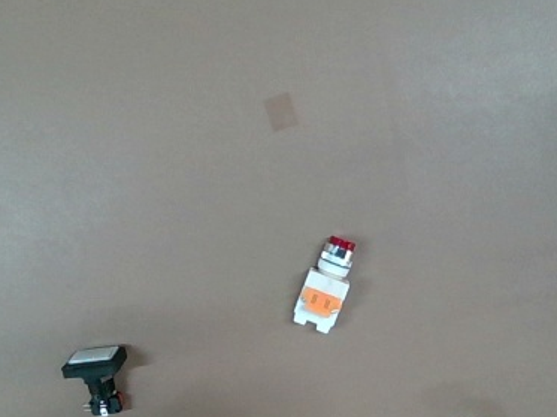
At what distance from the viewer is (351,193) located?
1.683 feet

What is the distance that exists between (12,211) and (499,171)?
17.28 inches

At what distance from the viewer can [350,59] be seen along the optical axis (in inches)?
20.08

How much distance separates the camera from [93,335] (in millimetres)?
535

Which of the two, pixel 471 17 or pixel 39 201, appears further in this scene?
pixel 39 201

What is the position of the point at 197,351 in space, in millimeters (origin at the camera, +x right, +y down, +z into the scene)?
(-75, 133, 528)

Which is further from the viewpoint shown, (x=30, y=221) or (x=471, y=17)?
(x=30, y=221)

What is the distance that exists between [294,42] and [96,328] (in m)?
0.314

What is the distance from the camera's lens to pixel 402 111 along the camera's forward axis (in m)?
0.508

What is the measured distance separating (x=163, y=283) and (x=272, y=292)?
100mm

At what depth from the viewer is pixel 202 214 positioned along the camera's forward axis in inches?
20.60

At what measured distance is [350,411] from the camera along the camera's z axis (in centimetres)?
51.9

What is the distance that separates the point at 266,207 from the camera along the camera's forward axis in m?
0.519

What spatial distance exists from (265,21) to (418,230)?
0.737 ft

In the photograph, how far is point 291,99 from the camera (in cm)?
51.4

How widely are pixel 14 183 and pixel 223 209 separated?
0.195 m

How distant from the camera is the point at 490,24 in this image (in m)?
0.501

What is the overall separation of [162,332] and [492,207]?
1.041 ft

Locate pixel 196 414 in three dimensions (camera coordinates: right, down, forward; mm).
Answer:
(-77, 194, 530)

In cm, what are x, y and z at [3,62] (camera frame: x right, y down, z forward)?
(-24.6, -13.0, 53.2)
